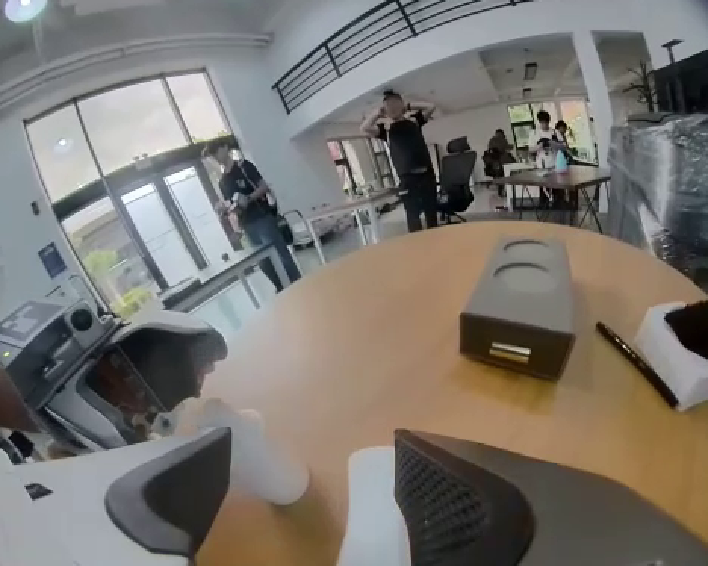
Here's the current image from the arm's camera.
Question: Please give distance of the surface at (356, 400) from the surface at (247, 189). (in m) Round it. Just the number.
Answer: 2.4

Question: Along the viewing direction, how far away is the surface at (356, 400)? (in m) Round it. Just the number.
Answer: 0.3

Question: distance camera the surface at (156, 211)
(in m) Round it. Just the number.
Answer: 3.3

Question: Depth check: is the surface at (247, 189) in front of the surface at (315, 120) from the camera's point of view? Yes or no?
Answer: Yes.

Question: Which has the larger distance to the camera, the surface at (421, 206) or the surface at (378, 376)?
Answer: surface at (421, 206)

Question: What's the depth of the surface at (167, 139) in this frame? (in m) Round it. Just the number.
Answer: 3.3

